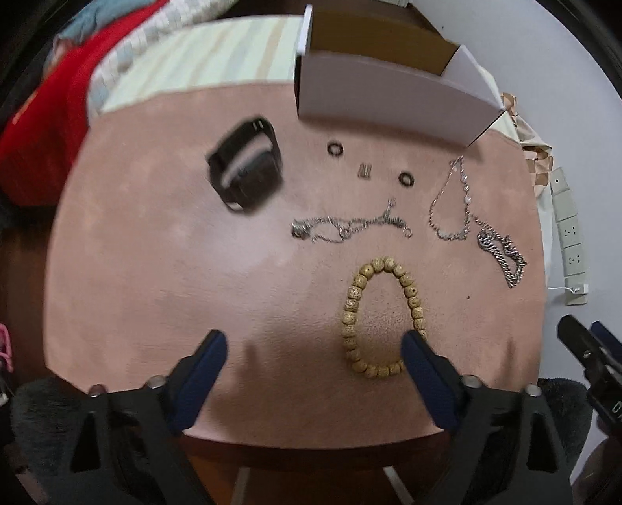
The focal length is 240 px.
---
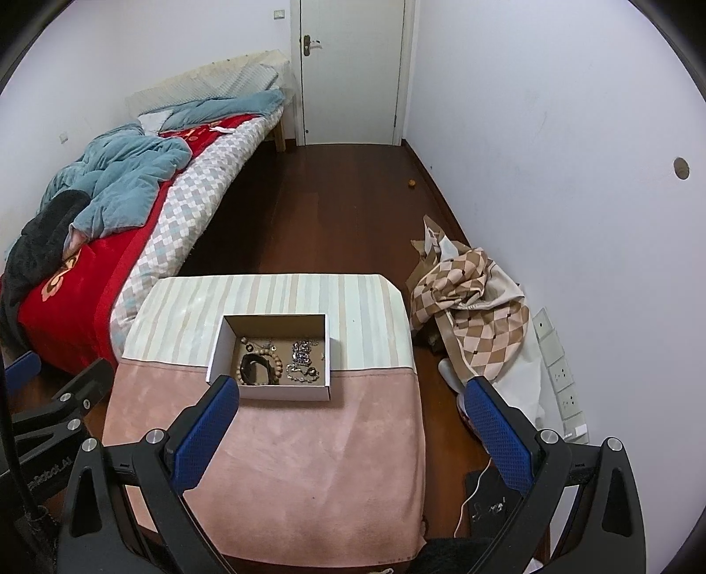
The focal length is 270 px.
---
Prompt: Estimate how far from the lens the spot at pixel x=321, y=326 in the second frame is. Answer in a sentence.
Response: The depth of the spot at pixel x=321, y=326 in the second frame is 17.5 inches.

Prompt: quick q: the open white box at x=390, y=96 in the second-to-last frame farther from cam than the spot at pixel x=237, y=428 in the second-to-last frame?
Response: Yes

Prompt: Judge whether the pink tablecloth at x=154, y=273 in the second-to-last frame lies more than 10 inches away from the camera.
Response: No

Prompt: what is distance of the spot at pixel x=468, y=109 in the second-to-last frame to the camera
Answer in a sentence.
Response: In camera coordinates, the spot at pixel x=468, y=109 in the second-to-last frame has a depth of 5.7 inches.

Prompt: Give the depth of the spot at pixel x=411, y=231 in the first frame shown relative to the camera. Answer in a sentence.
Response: In camera coordinates, the spot at pixel x=411, y=231 in the first frame shown has a depth of 6.7 inches.

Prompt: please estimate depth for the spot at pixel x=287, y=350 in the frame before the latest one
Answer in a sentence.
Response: From the lens, the spot at pixel x=287, y=350 in the frame before the latest one is about 5.8 inches away.

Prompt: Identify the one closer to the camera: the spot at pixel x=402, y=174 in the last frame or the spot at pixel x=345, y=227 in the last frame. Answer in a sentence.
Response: Between the spot at pixel x=402, y=174 in the last frame and the spot at pixel x=345, y=227 in the last frame, the lens is nearest to the spot at pixel x=345, y=227 in the last frame.

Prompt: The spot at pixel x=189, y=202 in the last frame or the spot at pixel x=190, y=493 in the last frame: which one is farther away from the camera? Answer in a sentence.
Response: In terms of distance to the camera, between the spot at pixel x=189, y=202 in the last frame and the spot at pixel x=190, y=493 in the last frame the larger belongs to the spot at pixel x=189, y=202 in the last frame.

